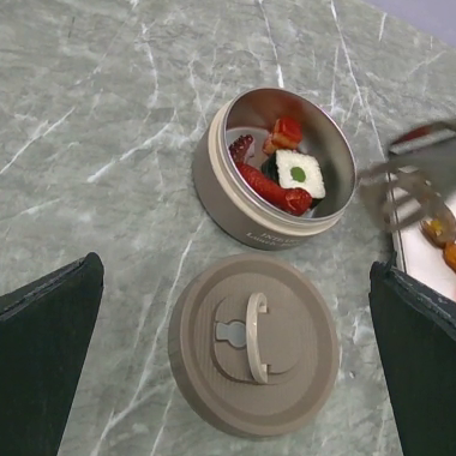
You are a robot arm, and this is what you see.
Relative to the round beige lunch box at column 247, row 217, where is the lid at column 252, row 337 along the camera's left/right, up/down and forward/back axes? Use mm. Positive means right and up and forward. Answer: 3, -70, -35
Is a gripper opening of 200 mm wide enough to fit around the round beige lunch box at column 247, row 217? (Y/N) Answer: Y
